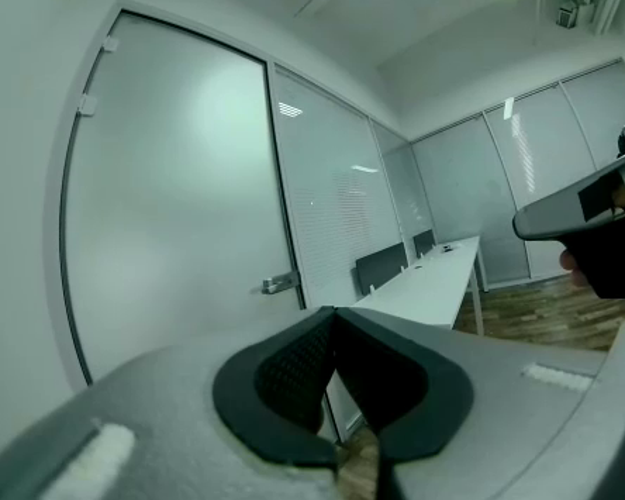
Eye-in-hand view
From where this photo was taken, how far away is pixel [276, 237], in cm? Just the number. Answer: 98.5
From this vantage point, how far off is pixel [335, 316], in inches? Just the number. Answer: 4.1
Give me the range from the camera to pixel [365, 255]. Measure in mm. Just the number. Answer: 1448
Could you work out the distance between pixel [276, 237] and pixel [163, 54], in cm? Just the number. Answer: 102.2
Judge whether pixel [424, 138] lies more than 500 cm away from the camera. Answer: no
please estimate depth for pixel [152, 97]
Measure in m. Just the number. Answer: 0.604
